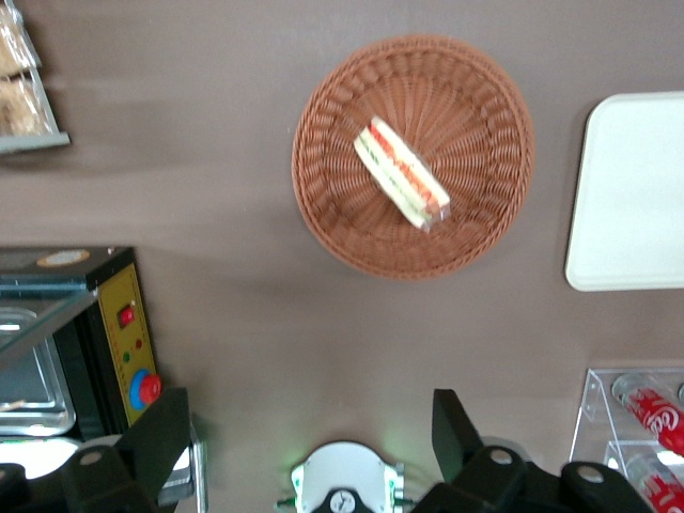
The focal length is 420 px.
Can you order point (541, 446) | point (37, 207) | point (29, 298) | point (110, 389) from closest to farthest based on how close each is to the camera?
point (29, 298) → point (110, 389) → point (37, 207) → point (541, 446)

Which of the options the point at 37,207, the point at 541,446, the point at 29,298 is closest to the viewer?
the point at 29,298

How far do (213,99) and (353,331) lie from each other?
0.385 m

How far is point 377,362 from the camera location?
66.5cm

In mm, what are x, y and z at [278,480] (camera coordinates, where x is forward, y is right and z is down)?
(758, -122, 401)

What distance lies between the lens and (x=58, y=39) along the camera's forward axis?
0.515 metres

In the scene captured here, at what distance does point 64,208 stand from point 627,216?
794 mm

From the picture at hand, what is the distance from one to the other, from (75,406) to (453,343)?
54.3 centimetres

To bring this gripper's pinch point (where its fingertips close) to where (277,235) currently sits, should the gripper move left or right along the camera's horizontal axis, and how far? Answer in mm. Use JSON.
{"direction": "left", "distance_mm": 85}

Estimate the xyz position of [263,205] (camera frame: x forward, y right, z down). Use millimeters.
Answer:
(581, -114, -79)

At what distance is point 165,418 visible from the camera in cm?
12.9

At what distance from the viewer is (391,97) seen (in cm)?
51.6

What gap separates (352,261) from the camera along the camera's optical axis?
54.9cm

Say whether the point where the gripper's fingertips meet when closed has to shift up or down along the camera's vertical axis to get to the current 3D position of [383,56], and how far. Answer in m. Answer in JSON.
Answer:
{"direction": "up", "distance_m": 0.282}

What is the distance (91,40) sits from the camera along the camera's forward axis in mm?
514

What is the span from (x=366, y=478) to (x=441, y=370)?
0.705 feet

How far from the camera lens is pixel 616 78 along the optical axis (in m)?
0.514

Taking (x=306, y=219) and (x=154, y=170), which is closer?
(x=306, y=219)

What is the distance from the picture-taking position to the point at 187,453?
65.3cm

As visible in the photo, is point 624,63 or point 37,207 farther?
point 37,207

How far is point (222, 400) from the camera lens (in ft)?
2.292

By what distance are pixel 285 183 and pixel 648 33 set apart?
0.480 meters

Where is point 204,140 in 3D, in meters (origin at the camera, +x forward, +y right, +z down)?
(0.553, -0.188, -0.163)

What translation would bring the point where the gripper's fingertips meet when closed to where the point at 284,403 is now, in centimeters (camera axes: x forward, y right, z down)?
(53.4, -8.9, 18.6)

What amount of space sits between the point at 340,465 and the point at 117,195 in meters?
0.541

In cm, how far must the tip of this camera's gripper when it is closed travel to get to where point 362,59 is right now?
41.1

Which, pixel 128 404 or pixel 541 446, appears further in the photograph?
pixel 541 446
